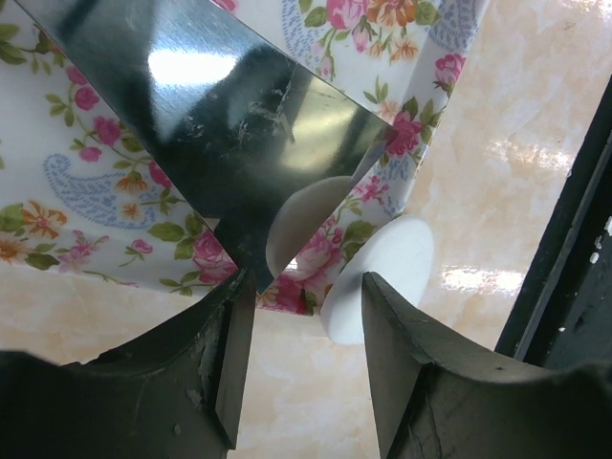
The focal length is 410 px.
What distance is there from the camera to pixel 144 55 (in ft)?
0.39

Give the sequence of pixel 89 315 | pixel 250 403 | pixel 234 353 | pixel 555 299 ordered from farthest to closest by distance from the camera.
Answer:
pixel 555 299 → pixel 250 403 → pixel 89 315 → pixel 234 353

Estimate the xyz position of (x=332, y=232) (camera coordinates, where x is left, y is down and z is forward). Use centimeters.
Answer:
(-1.1, 0.1, 17.7)

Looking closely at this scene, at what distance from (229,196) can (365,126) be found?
2.03 inches

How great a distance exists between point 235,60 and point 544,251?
18.5 cm

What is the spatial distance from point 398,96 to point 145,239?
113 millimetres

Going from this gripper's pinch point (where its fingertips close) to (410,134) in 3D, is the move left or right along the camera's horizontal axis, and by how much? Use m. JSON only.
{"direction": "right", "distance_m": 0.041}

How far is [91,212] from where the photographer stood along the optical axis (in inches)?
5.95

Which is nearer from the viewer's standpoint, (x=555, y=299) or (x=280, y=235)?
(x=280, y=235)

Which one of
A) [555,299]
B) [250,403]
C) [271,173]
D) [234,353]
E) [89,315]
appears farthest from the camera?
[555,299]

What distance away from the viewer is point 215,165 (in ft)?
0.44

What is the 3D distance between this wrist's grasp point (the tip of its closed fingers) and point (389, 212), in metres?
0.05

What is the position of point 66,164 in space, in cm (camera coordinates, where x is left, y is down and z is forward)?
(8.4, -2.3, 14.3)

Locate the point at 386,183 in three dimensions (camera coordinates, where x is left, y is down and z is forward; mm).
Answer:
(-33, -19, 168)

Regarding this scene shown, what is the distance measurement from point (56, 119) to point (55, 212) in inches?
1.33

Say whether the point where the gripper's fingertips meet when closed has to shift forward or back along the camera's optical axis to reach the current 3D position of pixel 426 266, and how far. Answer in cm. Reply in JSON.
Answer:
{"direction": "forward", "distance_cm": 2.8}

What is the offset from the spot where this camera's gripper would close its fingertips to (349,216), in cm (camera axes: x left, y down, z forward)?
(-1.9, -2.5, 2.7)

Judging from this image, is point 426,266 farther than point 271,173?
Yes

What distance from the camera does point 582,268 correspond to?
0.743 feet

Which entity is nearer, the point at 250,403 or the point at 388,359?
the point at 388,359

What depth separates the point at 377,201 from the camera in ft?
0.56

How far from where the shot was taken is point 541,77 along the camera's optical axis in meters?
0.18

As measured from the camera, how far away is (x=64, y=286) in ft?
0.53

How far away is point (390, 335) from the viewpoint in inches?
3.60

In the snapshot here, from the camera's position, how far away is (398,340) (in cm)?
8.5

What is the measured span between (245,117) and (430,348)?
8.8cm
